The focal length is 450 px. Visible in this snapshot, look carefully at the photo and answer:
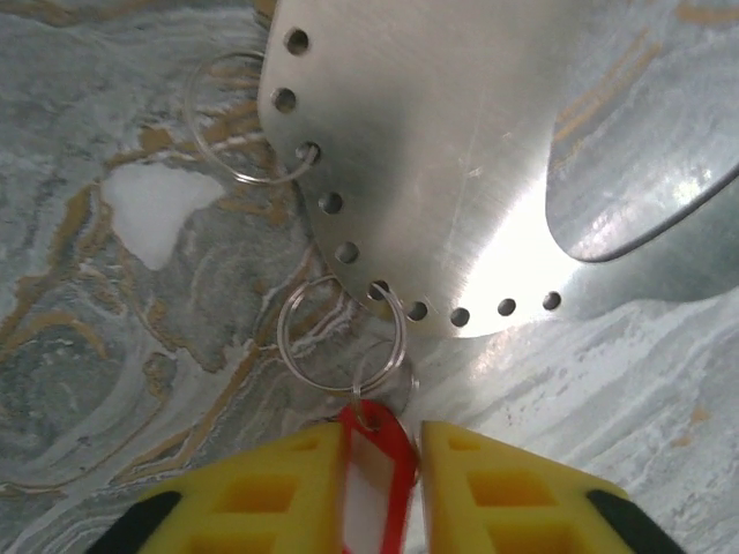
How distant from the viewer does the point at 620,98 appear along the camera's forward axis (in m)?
0.087

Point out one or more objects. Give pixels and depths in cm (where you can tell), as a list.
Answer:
- split ring (341,335)
- keys (375,485): 8.8 cm

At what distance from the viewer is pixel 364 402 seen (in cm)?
9.7

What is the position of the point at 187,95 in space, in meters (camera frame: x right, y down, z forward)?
(-0.034, -0.033, 0.081)

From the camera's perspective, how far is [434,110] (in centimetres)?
8.5

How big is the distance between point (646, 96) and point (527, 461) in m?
0.072

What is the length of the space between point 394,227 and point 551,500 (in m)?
0.053

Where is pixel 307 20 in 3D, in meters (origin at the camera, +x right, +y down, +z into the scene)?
(-0.012, -0.045, 0.079)

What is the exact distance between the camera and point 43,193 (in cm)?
8.2

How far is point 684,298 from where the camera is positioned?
9.8cm

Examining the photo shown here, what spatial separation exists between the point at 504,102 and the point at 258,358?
0.229 ft

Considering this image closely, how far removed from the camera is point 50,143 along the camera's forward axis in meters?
0.081

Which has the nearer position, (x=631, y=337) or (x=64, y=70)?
(x=64, y=70)

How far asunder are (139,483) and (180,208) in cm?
6.1

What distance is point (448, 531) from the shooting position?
6.1cm

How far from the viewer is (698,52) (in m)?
0.086
